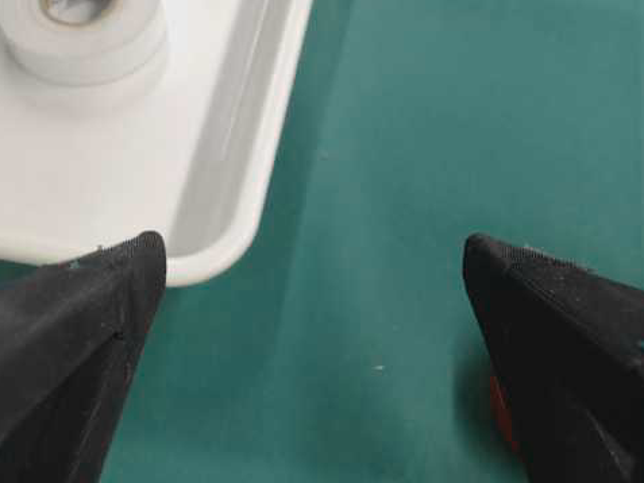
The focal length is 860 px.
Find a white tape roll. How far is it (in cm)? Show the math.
Position in the image: (78, 8)
Edges: (0, 27), (160, 0)
Span in the image = √((160 - 0)² + (27 - 0)²) = 162 px
Physical span ≈ 7.3 cm
Distance = focal length · physical span / span in the image = 860 · 7.3 / 162 = 38.8 cm
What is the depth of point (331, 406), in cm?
32.8
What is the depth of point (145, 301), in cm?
15.4
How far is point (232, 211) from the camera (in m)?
0.330
